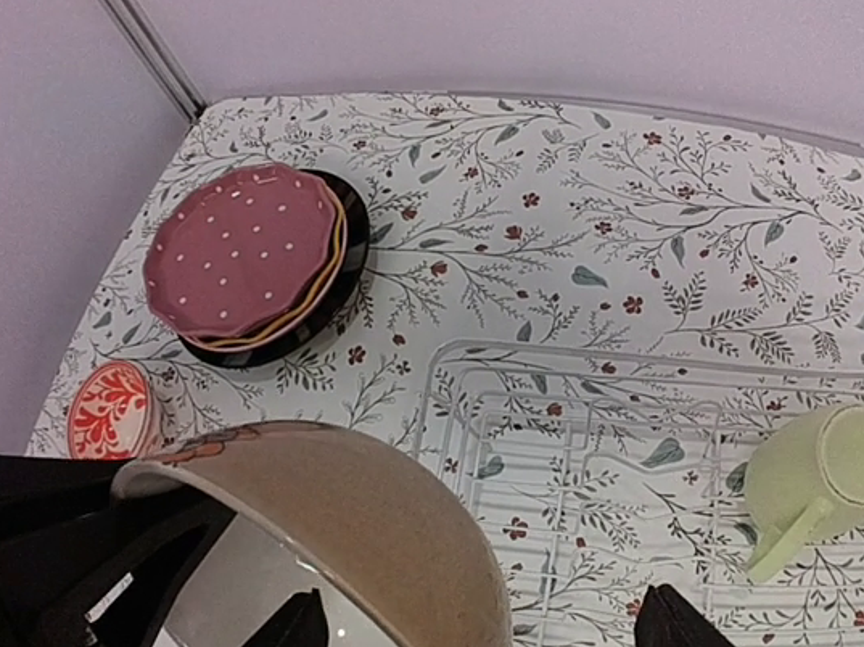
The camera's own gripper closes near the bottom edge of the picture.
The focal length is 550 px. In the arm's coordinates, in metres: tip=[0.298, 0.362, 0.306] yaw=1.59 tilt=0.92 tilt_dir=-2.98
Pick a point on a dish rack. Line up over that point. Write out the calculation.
Dish rack: at (597, 462)
Going straight down, the gripper lands at: (484, 617)
Error right in the image ≈ 0.034 m
Error up in the image ≈ 0.095 m
Image right, in the arm's axes = (cos(yaw), sin(yaw)) = (cos(1.59), sin(1.59)) = (-0.019, 1.000)
Image up, in the arm's axes = (-sin(yaw), cos(yaw)) = (-1.000, -0.019)
Move = error right * image right + error up * image up = 0.034 * (-0.019, 1.000) + 0.095 * (-1.000, -0.019) = (-0.096, 0.032) m
Target = tip + move = (0.298, 0.362) + (-0.096, 0.032) = (0.202, 0.394) m
Length of the move = sqrt((-0.096)^2 + 0.032^2) = 0.101 m
Lined up already (within 0.02 m)? 0.101 >= 0.02, so no
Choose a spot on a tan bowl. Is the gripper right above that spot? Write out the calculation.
Tan bowl: at (366, 517)
Going straight down, the gripper lands at: (484, 617)
Error right in the image ≈ -0.020 m
Error up in the image ≈ 0.019 m
Image right, in the arm's axes = (cos(yaw), sin(yaw)) = (cos(1.59), sin(1.59)) = (-0.019, 1.000)
Image up, in the arm's axes = (-sin(yaw), cos(yaw)) = (-1.000, -0.019)
Move = error right * image right + error up * image up = -0.020 * (-0.019, 1.000) + 0.019 * (-1.000, -0.019) = (-0.019, -0.020) m
Target = tip + move = (0.298, 0.362) + (-0.019, -0.020) = (0.279, 0.342) m
Length of the move = sqrt((-0.019)^2 + (-0.020)^2) = 0.028 m
Lined up (within 0.02 m)? 0.028 >= 0.02, so no
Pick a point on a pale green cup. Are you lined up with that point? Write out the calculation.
Pale green cup: at (822, 473)
Going straight down, the gripper lands at: (484, 617)
Error right in the image ≈ 0.148 m
Error up in the image ≈ 0.046 m
Image right, in the arm's axes = (cos(yaw), sin(yaw)) = (cos(1.59), sin(1.59)) = (-0.019, 1.000)
Image up, in the arm's axes = (-sin(yaw), cos(yaw)) = (-1.000, -0.019)
Move = error right * image right + error up * image up = 0.148 * (-0.019, 1.000) + 0.046 * (-1.000, -0.019) = (-0.049, 0.147) m
Target = tip + move = (0.298, 0.362) + (-0.049, 0.147) = (0.249, 0.509) m
Length of the move = sqrt((-0.049)^2 + 0.147^2) = 0.155 m
Lined up (within 0.02 m)? 0.155 >= 0.02, so no
